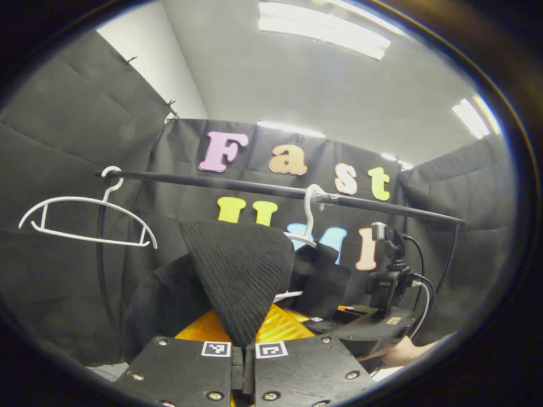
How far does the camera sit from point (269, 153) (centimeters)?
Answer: Roughly 114.9 cm from the viewpoint.
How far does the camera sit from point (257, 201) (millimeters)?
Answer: Point (257, 201) sits about 1015 mm away.
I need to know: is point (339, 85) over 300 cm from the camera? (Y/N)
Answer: N
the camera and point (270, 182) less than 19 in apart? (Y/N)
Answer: N
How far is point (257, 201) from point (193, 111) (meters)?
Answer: Best guess: 2.242 m.
